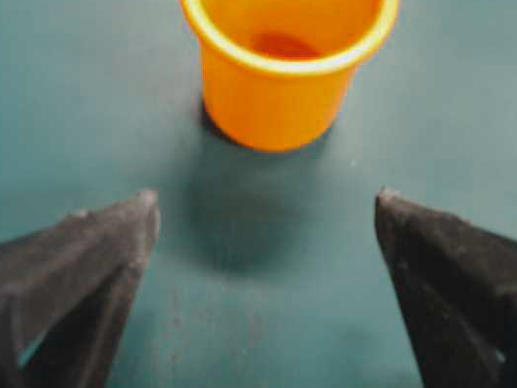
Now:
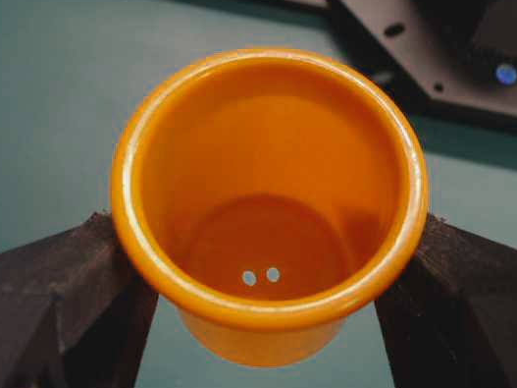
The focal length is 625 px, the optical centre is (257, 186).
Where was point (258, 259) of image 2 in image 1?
out of view
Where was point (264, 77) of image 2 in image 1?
out of view
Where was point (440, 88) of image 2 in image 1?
out of view
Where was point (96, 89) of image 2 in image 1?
out of view
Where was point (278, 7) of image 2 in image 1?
out of view
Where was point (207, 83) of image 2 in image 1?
out of view
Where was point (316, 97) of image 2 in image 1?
out of view
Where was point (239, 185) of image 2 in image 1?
out of view
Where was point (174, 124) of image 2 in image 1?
out of view
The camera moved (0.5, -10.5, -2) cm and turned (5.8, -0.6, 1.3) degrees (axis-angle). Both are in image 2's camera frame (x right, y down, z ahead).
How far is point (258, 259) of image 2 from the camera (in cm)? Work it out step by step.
Same point in image 1: out of view, so can't triangulate
Depth by eye ≈ 16.7 cm
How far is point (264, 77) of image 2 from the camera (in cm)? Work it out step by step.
Same point in image 1: out of view, so can't triangulate
Depth by eye ≈ 13.2 cm
